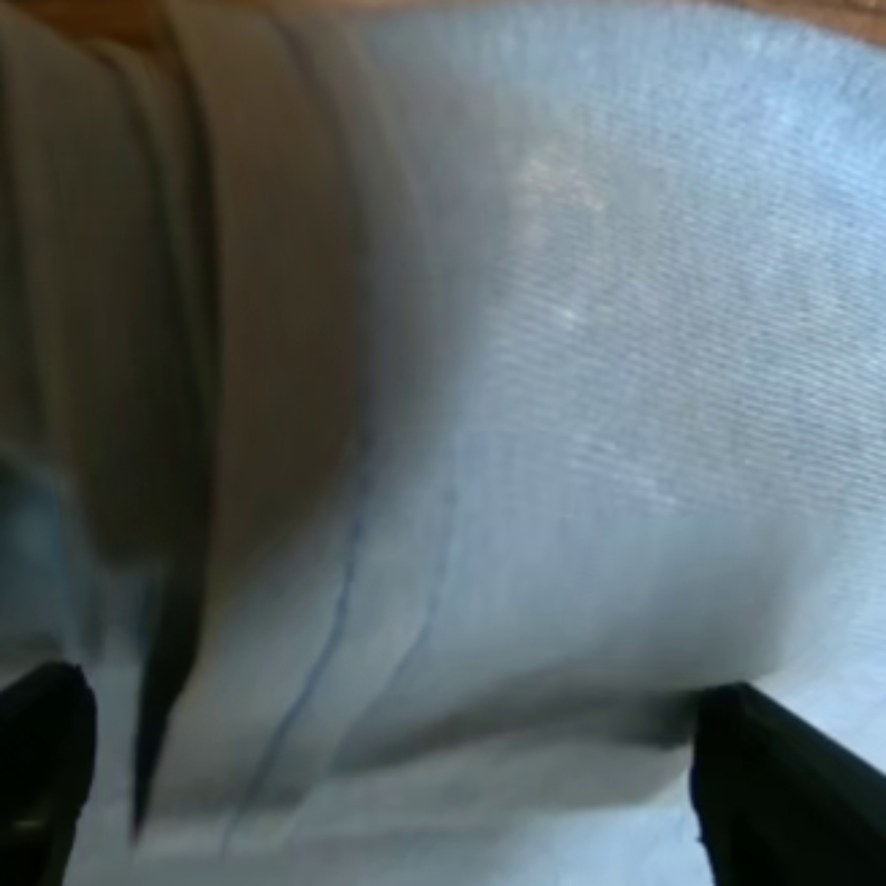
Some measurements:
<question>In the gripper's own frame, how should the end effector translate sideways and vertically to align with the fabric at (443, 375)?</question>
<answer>0.5 centimeters to the right; 3.5 centimeters up.</answer>
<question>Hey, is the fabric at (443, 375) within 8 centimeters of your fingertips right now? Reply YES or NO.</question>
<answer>YES.</answer>
